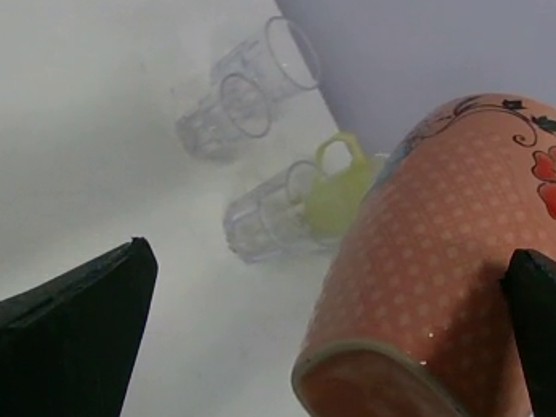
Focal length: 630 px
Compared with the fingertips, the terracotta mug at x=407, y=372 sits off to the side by 1.8 centimeters right.
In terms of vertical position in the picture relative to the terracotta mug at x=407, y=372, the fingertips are further up.
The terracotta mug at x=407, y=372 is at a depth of 14.0 centimeters.
